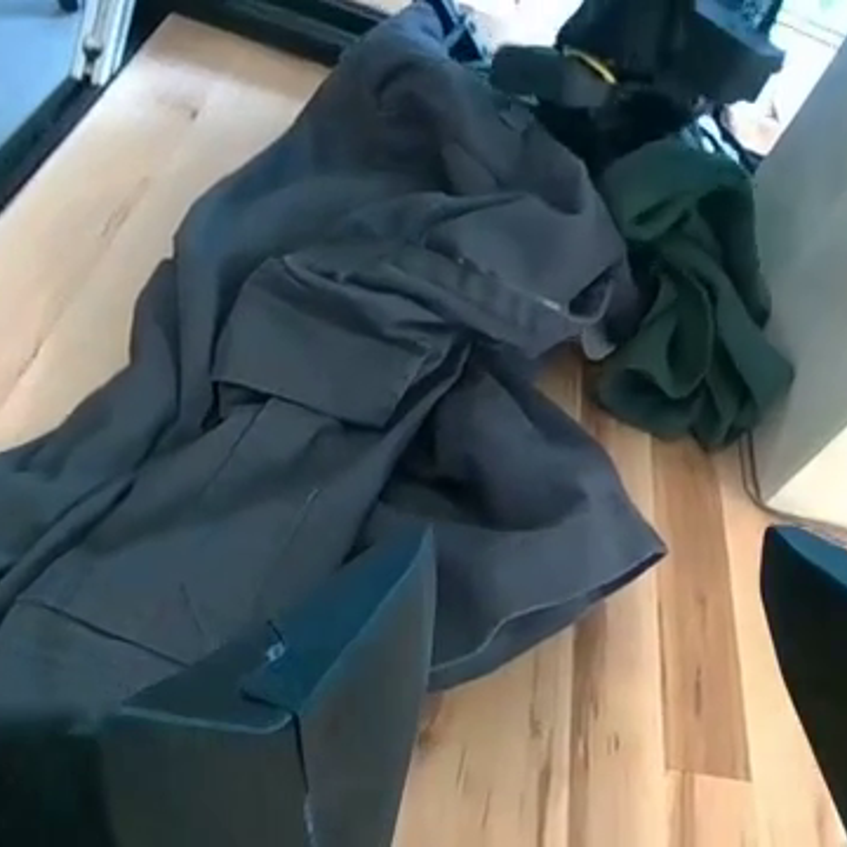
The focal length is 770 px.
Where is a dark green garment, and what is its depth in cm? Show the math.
Pixel: (695, 379)
Edges: (694, 438), (697, 149)
Span in the image = √((697 − 694)² + (438 − 149)²) = 289 px
Physical span ≈ 16.7 cm
Distance = focal length × physical span ÷ span in the image = 770 × 16.7 ÷ 289 = 44.5 cm
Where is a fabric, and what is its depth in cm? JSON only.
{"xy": [323, 412], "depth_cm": 33.4}
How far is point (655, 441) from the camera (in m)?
0.46
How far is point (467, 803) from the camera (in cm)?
29.8
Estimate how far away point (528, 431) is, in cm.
34.0
